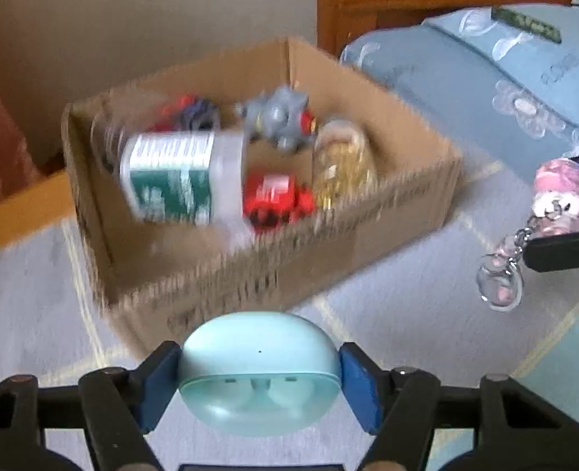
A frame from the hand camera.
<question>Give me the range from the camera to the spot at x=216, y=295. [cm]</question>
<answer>23 centimetres from the camera.</answer>
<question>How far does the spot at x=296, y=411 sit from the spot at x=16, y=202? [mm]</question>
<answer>Roughly 374 millimetres in a straight line.</answer>
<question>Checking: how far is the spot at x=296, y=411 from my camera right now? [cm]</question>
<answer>That's 13 centimetres.</answer>
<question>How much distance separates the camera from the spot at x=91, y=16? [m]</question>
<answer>0.71 metres or so.</answer>
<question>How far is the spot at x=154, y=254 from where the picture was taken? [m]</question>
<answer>The depth is 0.30 metres.</answer>
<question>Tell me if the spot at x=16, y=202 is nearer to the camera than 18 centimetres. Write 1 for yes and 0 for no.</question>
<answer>0</answer>
